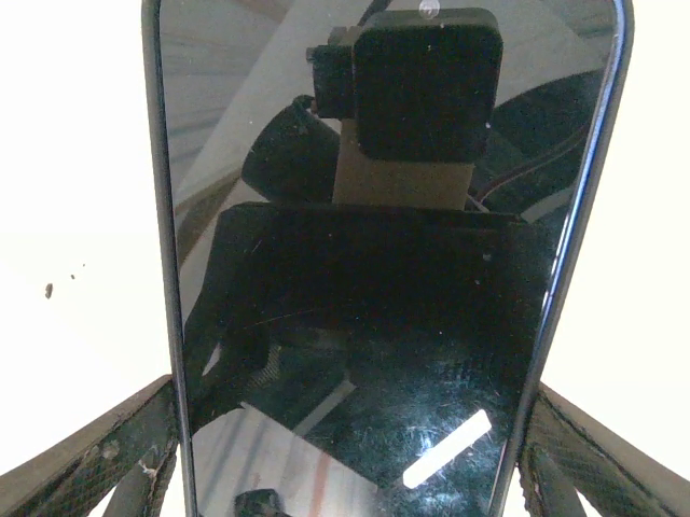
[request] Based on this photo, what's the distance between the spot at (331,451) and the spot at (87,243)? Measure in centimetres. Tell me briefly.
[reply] approx 7.1 cm
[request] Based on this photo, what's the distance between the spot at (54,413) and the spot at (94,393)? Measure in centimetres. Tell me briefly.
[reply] approx 1.5 cm
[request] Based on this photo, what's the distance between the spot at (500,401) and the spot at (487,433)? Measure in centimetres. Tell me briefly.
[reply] approx 0.8 cm
